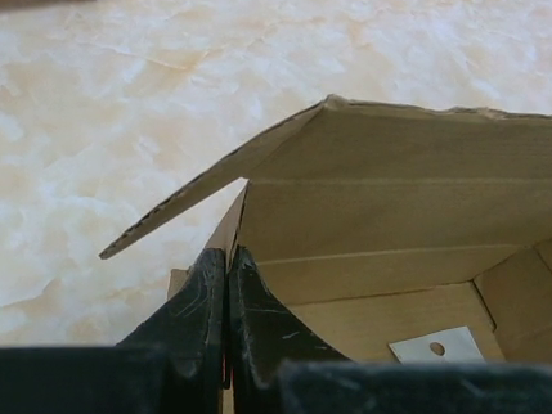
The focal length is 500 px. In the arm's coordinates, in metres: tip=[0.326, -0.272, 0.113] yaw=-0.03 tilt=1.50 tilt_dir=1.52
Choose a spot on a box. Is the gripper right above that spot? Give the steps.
Box: at (396, 223)
Spot straight below the gripper: (180, 365)
Error right in the image ~ 0.061 m
Error up in the image ~ 0.025 m
Image right, in the arm's axes = (cos(yaw), sin(yaw)) = (cos(-0.03), sin(-0.03)) = (1.000, -0.030)
Image up, in the arm's axes = (-sin(yaw), cos(yaw)) = (0.030, 1.000)
Move = error right * image right + error up * image up = 0.061 * (1.000, -0.030) + 0.025 * (0.030, 1.000) = (0.062, 0.023) m
Goal = tip + move = (0.326, -0.272) + (0.062, 0.023) = (0.388, -0.249) m
Length of the move = sqrt(0.062**2 + 0.023**2) = 0.066 m
Lined up (within 0.02 m)? 0.066 >= 0.02, so no
